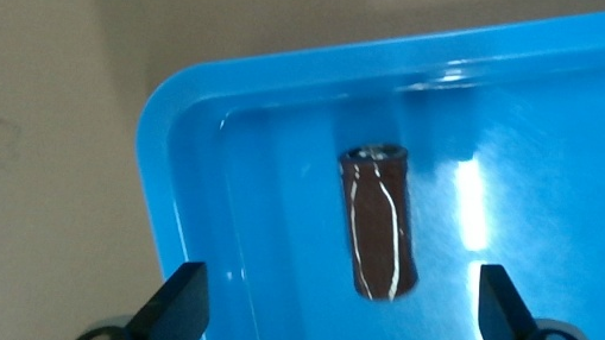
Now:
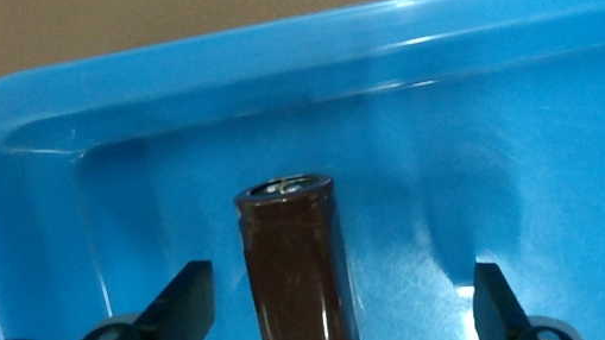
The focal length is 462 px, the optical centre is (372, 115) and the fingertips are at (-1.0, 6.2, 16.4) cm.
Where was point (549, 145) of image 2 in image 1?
[565, 134]
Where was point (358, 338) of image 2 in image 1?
[415, 261]
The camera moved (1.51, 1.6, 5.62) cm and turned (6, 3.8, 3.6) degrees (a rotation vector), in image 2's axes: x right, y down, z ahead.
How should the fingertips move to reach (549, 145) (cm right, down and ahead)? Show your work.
Match in image 1: (565, 134)
Lens distortion: small
Corrected for the turn = (565, 134) rotated by (-6, -3.8, -3.6) degrees = (534, 171)
Shift in y = 171 - 145 = 26 px
Pixels from centre = 171 - 115 = 56 px
Depth = (focal length * move down - pixels from centre * move ahead) / shift = (462 * 1.6 - 56 * 5.62) / 26 = (739.2 - 314.72) / 26 = 424.48 / 26 = 16.3 cm
Right of the camera = (x - centre x) * depth / focal length = (549 - 372) * 16.3 / 462 = 6.2 cm
Down from the camera = (y - centre y) * depth / focal length = (145 - 115) * 16.3 / 462 = 1.1 cm
From the fingertips = (right, down, depth) - fingertips = (6.2, 1.1, 16.3) - (-1.0, 6.2, 16.4) = (7.2, -5.1, -0.1) cm
Would closing now pinch that exact spot? no
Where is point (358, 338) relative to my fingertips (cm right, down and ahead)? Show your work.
Match in image 1: (415, 261)
Lens distortion: small
Corrected for the turn = (415, 261) rotated by (-6, -3.8, -3.6) degrees = (396, 313)
Shift in x = 396 - 358 = 38 px
Pixels from centre = 396 - 372 = 24 px
Depth = (focal length * move right - pixels from centre * move ahead) / shift = (462 * 1.51 - 24 * 5.62) / 38 = (697.62 - 134.88) / 38 = 562.74 / 38 = 14.8 cm
Right of the camera = (x - centre x) * depth / focal length = (358 - 372) * 14.8 / 462 = -0.4 cm
Down from the camera = (y - centre y) * depth / focal length = (338 - 115) * 14.8 / 462 = 7.1 cm
From the fingertips = (right, down, depth) - fingertips = (-0.4, 7.1, 14.8) - (-1.0, 6.2, 16.4) = (0.6, 0.9, -1.6) cm
Would closing now pinch that exact spot? yes
